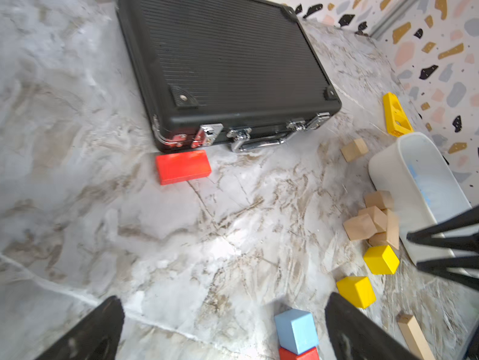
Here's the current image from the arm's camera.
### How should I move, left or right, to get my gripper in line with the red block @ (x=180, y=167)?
That's left.

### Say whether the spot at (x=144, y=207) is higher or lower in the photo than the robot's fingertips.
The spot at (x=144, y=207) is higher in the photo.

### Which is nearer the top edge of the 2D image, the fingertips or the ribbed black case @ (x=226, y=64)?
The ribbed black case @ (x=226, y=64) is closer to the top edge than the fingertips.

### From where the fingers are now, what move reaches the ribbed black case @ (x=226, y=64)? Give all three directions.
You'd move 3 mm right, 102 mm up and 223 mm forward.

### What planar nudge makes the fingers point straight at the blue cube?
74 mm right and 125 mm down.

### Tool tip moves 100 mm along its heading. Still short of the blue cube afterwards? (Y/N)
N

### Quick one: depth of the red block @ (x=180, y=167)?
Around 233 mm.

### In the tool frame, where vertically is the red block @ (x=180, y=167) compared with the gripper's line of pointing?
Target offset 3 mm up.

